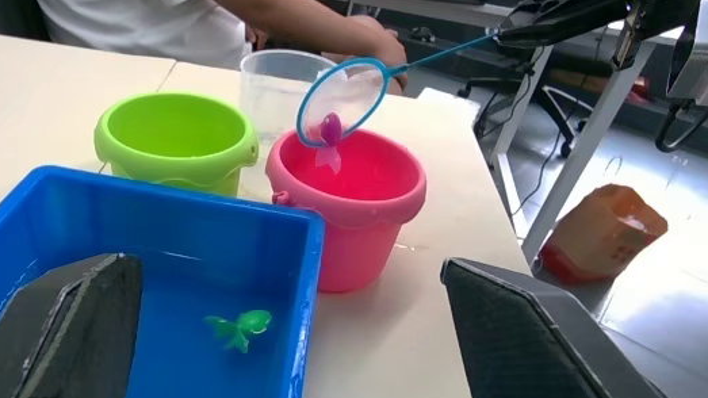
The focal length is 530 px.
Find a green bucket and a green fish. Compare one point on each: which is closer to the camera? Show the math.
Green bucket: pixel (176, 140), depth ≈ 44.9 cm
Green fish: pixel (252, 322), depth ≈ 33.9 cm
Compare the depths: 33.9 < 44.9
Closer to the camera: green fish
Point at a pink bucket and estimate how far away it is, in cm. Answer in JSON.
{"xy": [360, 228], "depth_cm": 36.0}
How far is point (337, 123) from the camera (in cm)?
38.4
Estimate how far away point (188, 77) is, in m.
0.742
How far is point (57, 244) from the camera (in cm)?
37.5
